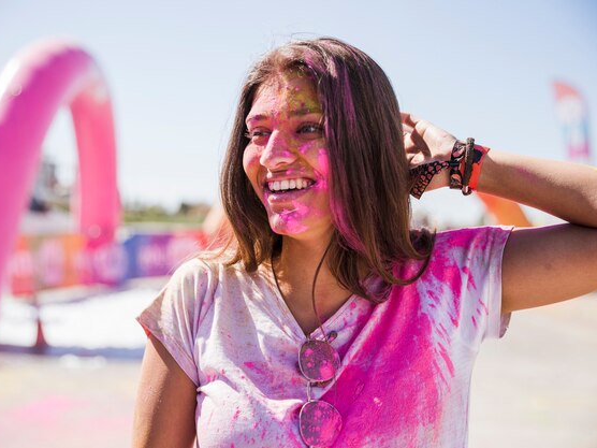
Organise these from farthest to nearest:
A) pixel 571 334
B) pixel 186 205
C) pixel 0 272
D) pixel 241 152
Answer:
pixel 186 205 → pixel 571 334 → pixel 0 272 → pixel 241 152

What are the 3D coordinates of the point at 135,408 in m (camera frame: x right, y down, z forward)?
(-0.39, 0.44, 1.29)

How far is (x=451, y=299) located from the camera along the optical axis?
130 centimetres

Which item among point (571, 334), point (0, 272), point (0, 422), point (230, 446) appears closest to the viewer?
point (230, 446)

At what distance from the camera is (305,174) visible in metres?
1.36

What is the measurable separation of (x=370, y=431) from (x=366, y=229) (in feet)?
1.56

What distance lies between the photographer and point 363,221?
1.36 m

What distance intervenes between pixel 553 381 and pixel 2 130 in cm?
626

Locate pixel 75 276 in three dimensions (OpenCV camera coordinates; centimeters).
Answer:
(-424, 100, 1029)

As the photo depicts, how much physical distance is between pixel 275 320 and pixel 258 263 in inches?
8.1

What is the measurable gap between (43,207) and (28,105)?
1841 centimetres

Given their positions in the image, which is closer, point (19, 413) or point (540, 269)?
point (540, 269)

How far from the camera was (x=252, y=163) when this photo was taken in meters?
1.43

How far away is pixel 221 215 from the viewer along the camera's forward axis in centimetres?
165

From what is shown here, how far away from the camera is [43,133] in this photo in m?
6.47

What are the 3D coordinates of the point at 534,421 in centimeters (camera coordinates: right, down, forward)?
(179, 150, 417)

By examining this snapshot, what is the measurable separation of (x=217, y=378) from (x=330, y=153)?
59 cm

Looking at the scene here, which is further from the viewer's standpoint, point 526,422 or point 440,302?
point 526,422

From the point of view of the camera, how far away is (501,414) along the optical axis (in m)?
4.31

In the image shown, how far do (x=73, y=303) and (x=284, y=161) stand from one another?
857 centimetres

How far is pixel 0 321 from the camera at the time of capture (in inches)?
282

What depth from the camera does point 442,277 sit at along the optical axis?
134 centimetres

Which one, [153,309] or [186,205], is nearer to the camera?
[153,309]
